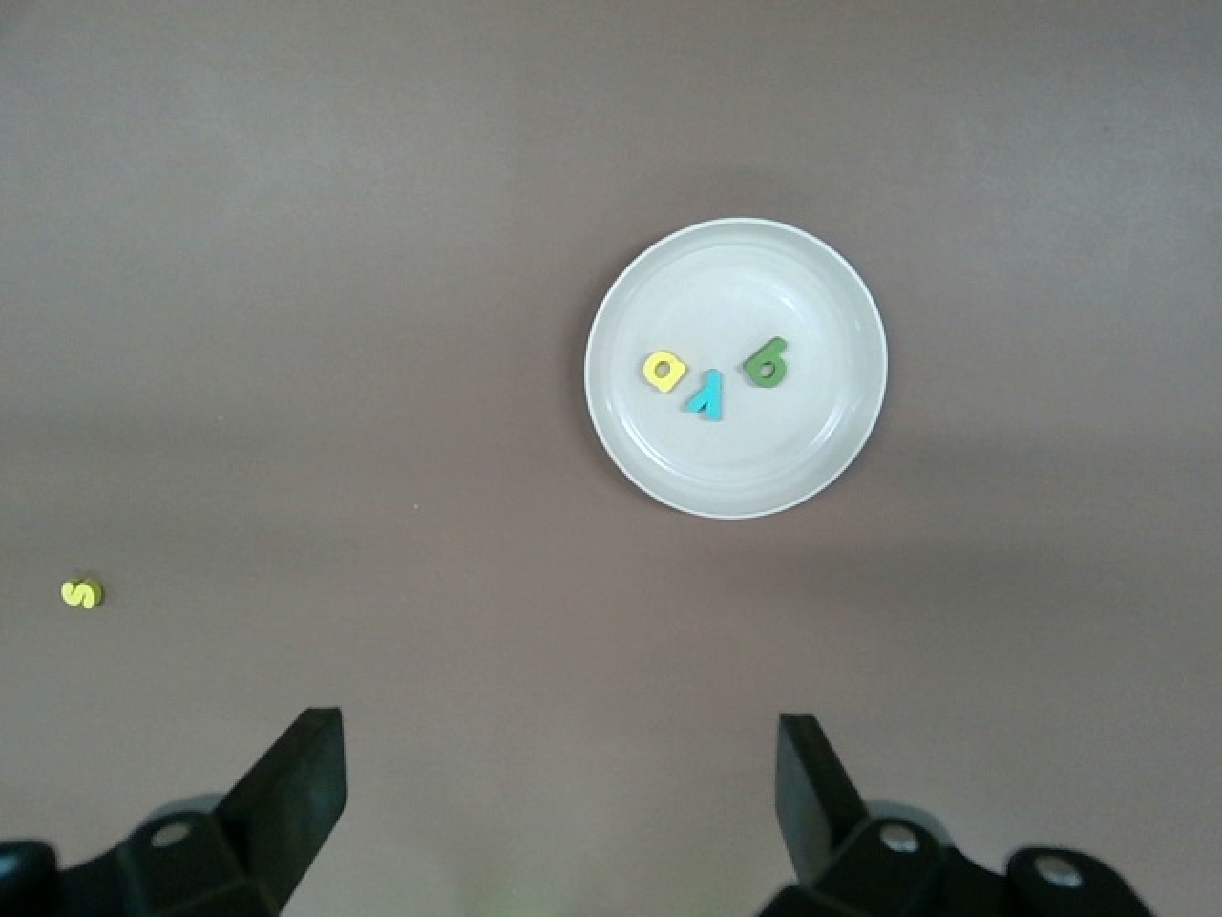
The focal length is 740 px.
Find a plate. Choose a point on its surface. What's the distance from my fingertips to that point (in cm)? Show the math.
Where the fingertips would meet: pixel (567, 730), depth ~ 16.4 cm
Plate: pixel (722, 434), depth ~ 51.3 cm
Forward = object depth - fingertip depth = 51.3 - 16.4 = 34.9 cm
Right of the fingertips ~ 8.5 cm
Down from the fingertips ~ -7.8 cm
Straight-line distance = sqrt(forward**2 + right**2 + down**2) = sqrt(34.9**2 + 8.5**2 + (-7.8)**2) = 36.8 cm
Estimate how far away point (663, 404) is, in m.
0.508
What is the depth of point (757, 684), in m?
0.562
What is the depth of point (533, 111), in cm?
47.0
